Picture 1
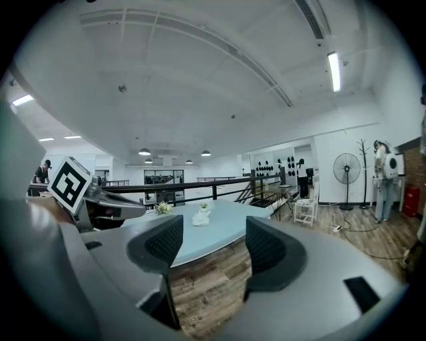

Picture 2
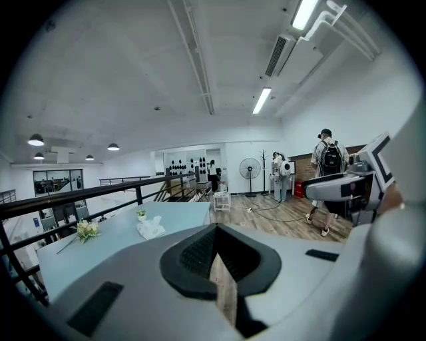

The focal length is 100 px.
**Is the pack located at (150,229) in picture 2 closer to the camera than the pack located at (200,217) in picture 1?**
yep

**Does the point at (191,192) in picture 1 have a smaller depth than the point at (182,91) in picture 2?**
nope

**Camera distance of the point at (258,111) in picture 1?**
11ft

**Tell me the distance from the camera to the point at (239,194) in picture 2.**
13ft

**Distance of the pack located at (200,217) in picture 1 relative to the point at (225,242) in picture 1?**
1ft

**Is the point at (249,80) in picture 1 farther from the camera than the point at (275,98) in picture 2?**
nope

